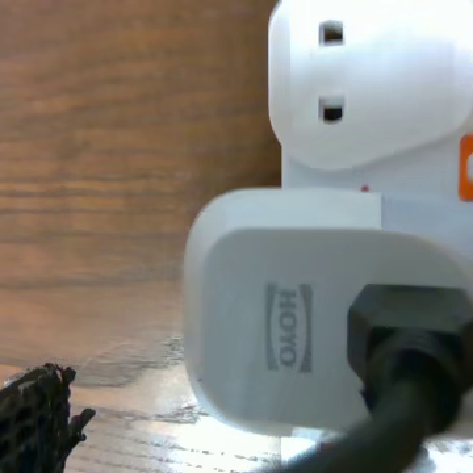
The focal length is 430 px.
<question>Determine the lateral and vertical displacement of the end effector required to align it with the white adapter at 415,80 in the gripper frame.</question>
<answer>right: 3.5 centimeters, then up: 6.3 centimeters</answer>
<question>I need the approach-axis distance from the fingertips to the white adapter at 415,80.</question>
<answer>around 3.2 centimeters</answer>
